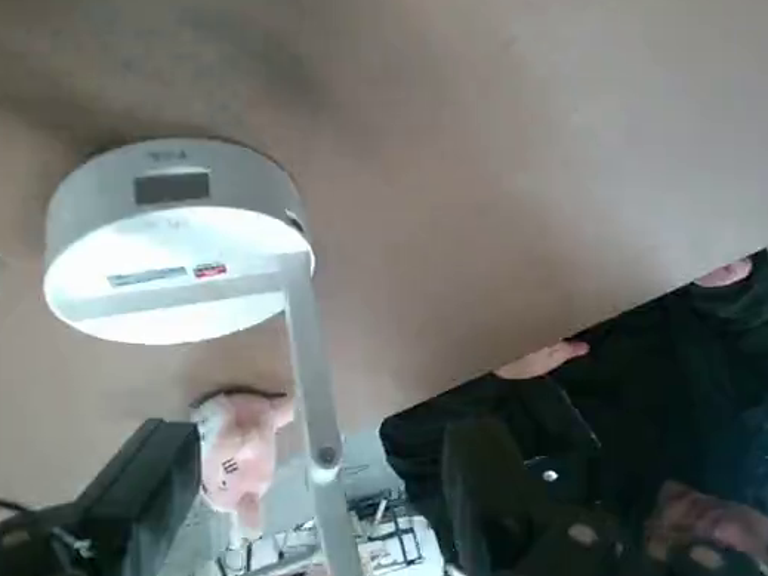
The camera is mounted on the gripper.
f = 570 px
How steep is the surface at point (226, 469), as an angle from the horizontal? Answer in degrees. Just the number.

50

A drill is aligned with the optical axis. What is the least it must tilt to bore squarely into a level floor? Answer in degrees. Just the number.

64

